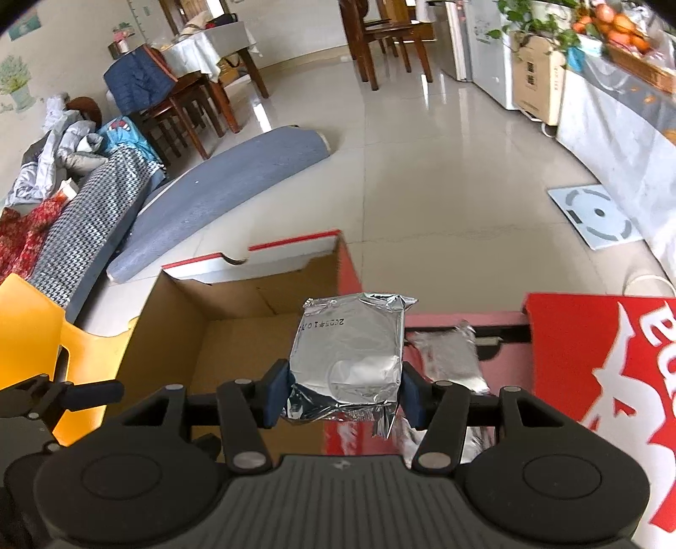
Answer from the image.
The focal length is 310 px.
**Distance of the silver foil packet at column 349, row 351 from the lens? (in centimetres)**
13.4 centimeters.

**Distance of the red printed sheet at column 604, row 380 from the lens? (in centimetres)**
20.2 centimeters.

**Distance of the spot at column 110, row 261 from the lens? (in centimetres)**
115.1 centimeters.

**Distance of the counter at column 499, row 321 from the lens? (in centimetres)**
31.7 centimeters.

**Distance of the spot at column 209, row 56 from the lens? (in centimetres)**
134.2 centimeters.

